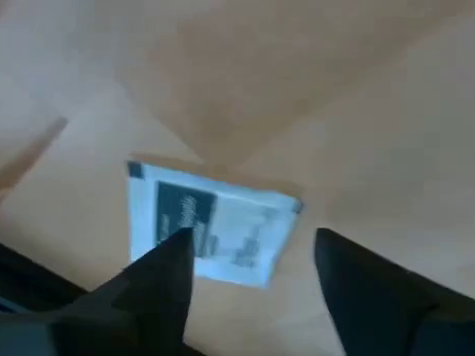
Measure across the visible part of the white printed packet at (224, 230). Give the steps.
Actual size ≈ 5.6 cm
Endpoints: (130, 210), (284, 244)
Size in pixels = √((284 - 130)² + (244 - 210)²) = 158 px
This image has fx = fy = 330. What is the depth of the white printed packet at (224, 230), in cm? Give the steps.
Distance from the camera = focal length · actual size / size in pixels = 330 · 5.6 / 158 = 11.7 cm
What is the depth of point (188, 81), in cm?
8.3
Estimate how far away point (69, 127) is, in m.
0.097
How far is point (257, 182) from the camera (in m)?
0.102
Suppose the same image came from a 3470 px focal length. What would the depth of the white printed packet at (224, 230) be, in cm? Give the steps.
Distance from the camera = focal length · actual size / size in pixels = 3470 · 5.6 / 158 = 123.0 cm
